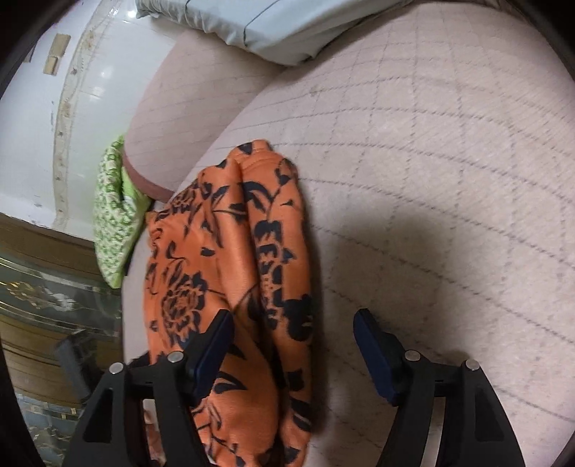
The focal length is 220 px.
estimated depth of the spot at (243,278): 14 centimeters
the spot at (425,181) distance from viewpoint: 10 centimeters
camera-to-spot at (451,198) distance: 9 centimeters
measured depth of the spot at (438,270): 9 centimeters
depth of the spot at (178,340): 14 centimeters
